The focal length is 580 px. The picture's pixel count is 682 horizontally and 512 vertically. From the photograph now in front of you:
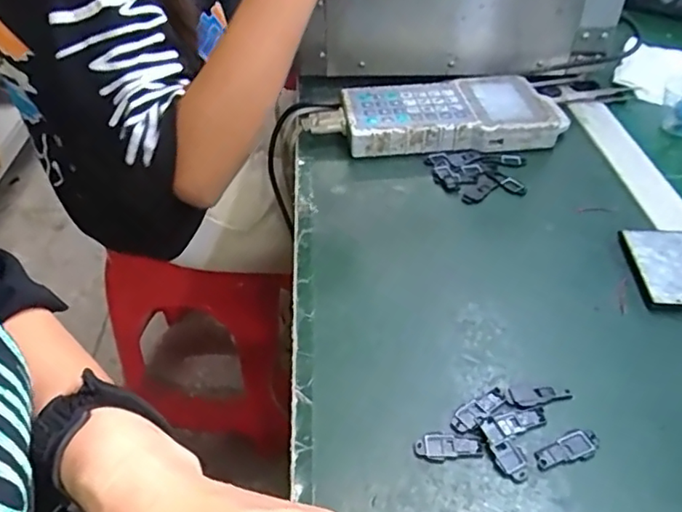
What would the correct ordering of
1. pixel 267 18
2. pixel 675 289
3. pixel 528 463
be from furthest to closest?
pixel 267 18
pixel 675 289
pixel 528 463

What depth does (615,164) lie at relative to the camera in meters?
0.55

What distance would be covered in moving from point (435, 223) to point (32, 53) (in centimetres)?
48.1

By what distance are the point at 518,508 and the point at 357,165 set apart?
33.4cm

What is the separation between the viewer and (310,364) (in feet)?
1.23

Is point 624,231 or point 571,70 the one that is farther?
point 571,70

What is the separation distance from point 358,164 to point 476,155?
11.2cm

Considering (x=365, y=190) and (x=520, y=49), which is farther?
(x=520, y=49)

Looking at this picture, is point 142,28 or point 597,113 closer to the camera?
point 142,28

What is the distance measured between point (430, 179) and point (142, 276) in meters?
0.56

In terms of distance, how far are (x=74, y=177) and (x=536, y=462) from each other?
667mm

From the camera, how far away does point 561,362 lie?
0.37 metres

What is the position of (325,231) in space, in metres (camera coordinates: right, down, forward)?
(-0.013, -0.021, 0.484)

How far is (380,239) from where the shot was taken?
48.2 centimetres

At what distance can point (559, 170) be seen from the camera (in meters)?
0.53

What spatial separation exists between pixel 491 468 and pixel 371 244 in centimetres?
21.2

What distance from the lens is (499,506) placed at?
1.004 feet

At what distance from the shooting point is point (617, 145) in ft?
1.86

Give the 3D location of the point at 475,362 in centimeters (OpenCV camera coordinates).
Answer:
(8.8, 7.0, 37.5)

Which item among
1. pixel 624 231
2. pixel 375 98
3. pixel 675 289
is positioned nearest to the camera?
pixel 675 289

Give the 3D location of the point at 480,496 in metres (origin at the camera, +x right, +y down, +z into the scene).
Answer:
(0.075, 0.130, 0.311)

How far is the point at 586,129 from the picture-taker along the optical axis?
0.59 metres

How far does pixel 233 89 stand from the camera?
20.94 inches
